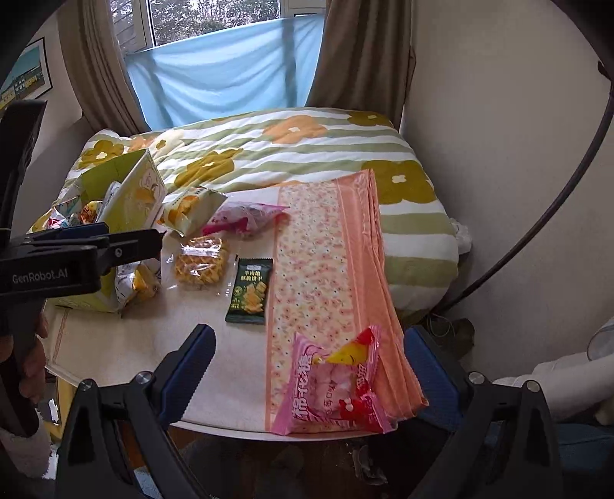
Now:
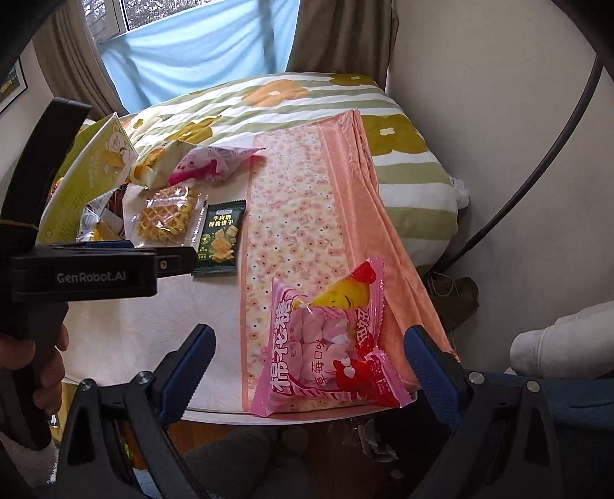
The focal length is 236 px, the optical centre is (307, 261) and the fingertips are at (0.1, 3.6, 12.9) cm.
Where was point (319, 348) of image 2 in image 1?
[330, 391]
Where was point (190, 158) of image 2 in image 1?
[224, 214]
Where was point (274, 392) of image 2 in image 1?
[295, 418]
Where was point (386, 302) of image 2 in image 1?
[380, 359]
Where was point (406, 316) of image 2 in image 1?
[393, 371]
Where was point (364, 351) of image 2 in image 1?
[361, 393]
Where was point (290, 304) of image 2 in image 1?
[311, 358]
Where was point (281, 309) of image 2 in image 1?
[303, 360]
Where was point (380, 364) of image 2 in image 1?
[371, 402]
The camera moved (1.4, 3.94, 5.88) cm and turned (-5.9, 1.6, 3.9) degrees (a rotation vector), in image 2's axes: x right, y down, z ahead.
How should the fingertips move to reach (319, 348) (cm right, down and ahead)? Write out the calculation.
In image 1: (330, 391)
Lens distortion: too large to triangulate
Estimated depth ≈ 13.8 cm
Right of the camera ≈ 0.8 cm
Down from the camera ≈ 5.3 cm
Offset = (right, down, depth) - fingertips = (0.8, 5.3, 13.8) - (0.1, 3.6, 12.9) = (0.7, 1.7, 0.9) cm
Would the fingertips close on that exact spot? no
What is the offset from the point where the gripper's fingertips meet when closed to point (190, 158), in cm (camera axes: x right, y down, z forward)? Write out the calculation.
In image 1: (224, 214)
Lens distortion: too large to triangulate
Estimated depth ≈ 26.4 cm
Right of the camera ≈ -15.5 cm
Down from the camera ≈ -13.8 cm
Offset = (right, down, depth) - fingertips = (-15.5, -13.8, 26.4) - (0.1, 3.6, 12.9) = (-15.6, -17.4, 13.5) cm
Would the fingertips close on that exact spot? no
